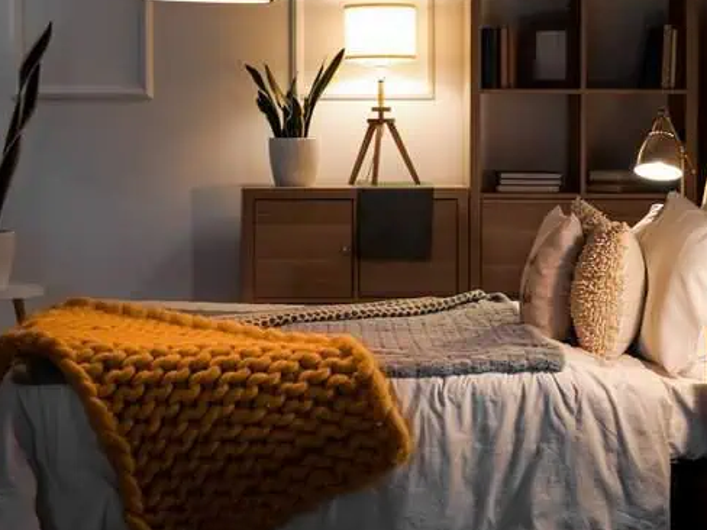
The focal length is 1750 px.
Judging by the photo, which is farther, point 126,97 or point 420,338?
point 126,97

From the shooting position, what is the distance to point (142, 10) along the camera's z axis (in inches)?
275

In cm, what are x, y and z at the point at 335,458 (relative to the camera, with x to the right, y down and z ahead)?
(-4, 45, 412)

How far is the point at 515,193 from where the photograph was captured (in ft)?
21.7

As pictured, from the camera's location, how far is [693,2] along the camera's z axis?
258 inches

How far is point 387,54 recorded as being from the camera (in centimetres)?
667

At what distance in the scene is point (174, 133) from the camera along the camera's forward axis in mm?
7044

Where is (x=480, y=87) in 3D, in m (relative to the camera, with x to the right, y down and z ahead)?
(0.48, -0.67, 6.64)

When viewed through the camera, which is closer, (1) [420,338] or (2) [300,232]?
(1) [420,338]

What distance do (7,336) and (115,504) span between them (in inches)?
19.3

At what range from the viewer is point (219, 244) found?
7081mm

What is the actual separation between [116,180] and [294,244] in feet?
3.04

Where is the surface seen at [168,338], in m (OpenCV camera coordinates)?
(-0.47, 0.18, 4.40)

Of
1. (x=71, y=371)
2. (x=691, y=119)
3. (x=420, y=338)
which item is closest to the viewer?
(x=71, y=371)

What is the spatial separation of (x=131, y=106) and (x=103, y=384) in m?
3.12

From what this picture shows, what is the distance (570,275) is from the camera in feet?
16.0

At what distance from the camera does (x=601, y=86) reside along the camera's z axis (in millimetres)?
6858

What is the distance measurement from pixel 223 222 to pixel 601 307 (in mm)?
2720

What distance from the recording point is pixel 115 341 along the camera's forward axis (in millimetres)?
4261

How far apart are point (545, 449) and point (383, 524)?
430 millimetres

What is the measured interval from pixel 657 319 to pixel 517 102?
2540 millimetres

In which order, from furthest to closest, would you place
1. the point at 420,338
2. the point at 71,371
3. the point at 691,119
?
the point at 691,119, the point at 420,338, the point at 71,371

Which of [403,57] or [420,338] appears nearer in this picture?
[420,338]
